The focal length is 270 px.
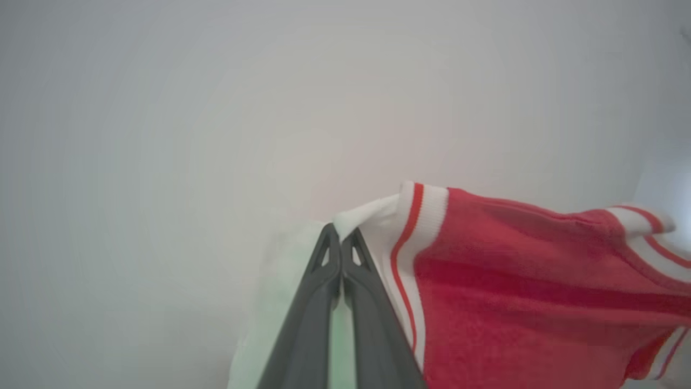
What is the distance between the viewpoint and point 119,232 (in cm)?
16.5

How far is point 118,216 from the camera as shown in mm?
165

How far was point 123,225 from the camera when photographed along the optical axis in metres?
0.165

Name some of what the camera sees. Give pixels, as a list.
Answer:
- garment (513, 281)
